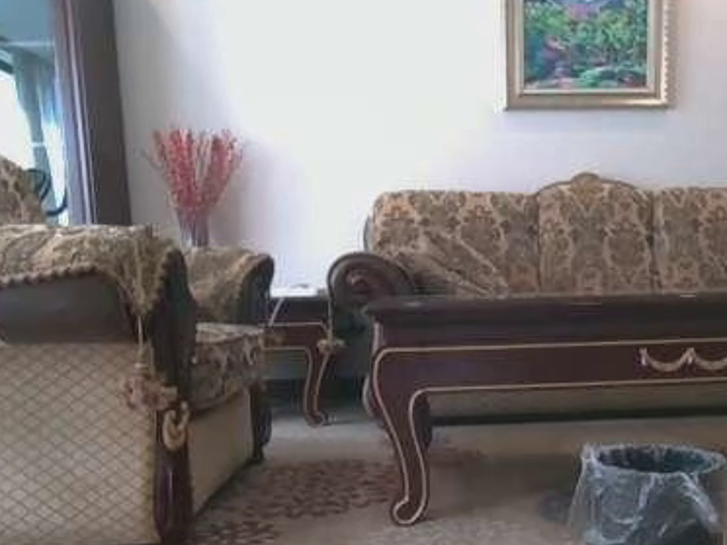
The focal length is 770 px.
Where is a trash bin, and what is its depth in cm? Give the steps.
Position in the image: (647, 501)
Edges: (572, 531), (722, 542)
Size in pixels = √((722 - 572)² + (542 - 531)²) = 150 px
Actual size ≈ 23.2 cm
Depth = focal length × actual size / size in pixels = 770 × 23.2 / 150 = 119.1 cm
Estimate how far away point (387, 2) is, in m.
3.522
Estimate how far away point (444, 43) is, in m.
3.566
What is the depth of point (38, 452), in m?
1.458
